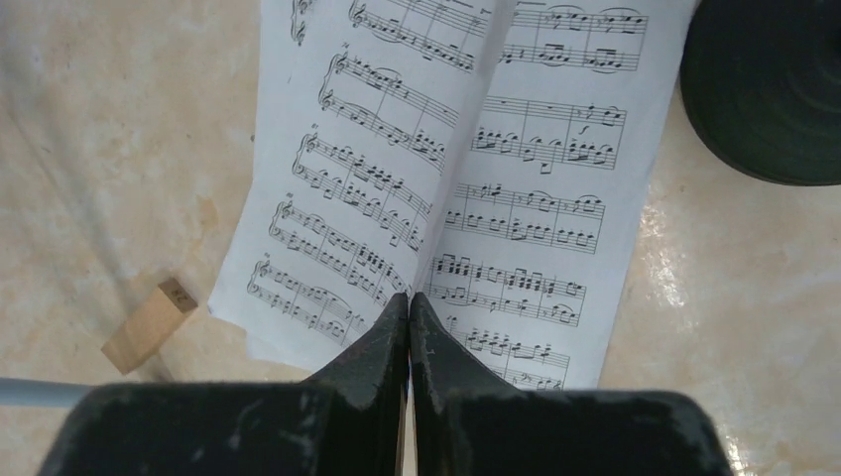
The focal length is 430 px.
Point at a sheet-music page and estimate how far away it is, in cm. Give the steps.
Location: (521, 280)
Endpoints: (467, 157), (643, 203)
Apparent span = sqrt((643 - 467)^2 + (203 - 157)^2) = 182 px
Physical span ≈ 8.9 cm
Depth = focal length * physical span / apparent span = 430 * 8.9 / 182 = 21.0 cm
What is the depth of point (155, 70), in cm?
25.2
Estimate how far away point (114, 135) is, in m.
0.27
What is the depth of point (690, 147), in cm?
19.8
